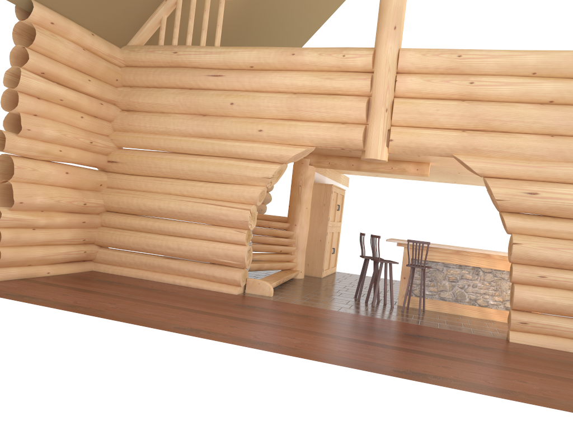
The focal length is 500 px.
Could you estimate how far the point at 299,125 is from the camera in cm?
866

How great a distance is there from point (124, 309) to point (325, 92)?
488 centimetres

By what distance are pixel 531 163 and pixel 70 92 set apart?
760 centimetres

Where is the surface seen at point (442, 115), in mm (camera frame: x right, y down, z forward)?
(2507, -1601, 7954)

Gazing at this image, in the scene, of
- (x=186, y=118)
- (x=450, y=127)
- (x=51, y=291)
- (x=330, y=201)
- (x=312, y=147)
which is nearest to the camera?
(x=51, y=291)

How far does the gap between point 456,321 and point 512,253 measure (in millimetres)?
1768

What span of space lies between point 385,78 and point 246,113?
254 cm

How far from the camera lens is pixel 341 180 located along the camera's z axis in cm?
1678

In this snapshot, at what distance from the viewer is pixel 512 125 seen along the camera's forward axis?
7.69 meters

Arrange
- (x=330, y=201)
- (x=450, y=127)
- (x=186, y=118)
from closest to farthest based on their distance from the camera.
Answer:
(x=450, y=127)
(x=186, y=118)
(x=330, y=201)

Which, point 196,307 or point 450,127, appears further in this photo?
point 450,127

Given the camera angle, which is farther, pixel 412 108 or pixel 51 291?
pixel 412 108

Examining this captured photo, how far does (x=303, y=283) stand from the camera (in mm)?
11332

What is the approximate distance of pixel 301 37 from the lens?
14.6 meters

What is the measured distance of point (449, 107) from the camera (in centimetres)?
792

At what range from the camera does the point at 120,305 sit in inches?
274

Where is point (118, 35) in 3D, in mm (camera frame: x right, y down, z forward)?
(-3212, -3426, 9479)

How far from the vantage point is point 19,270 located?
8.01 meters

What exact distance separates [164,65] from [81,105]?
179 centimetres

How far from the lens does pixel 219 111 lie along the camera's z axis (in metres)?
9.16

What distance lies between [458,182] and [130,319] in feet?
38.0

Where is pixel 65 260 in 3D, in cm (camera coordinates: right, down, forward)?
(-400, 82, 898)
